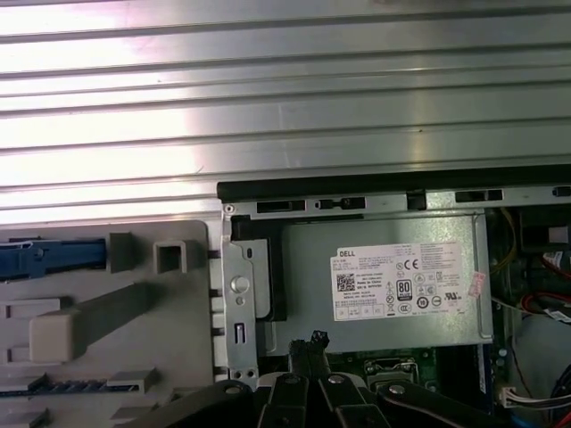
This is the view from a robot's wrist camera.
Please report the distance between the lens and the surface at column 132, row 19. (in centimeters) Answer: 37.0cm
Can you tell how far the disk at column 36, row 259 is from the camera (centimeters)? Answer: 23.2cm
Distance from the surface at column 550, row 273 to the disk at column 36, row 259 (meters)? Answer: 0.416m
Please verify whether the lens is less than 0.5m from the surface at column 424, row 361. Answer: Yes
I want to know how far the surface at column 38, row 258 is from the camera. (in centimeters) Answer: 23.4cm
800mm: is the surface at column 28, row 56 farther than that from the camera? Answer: No
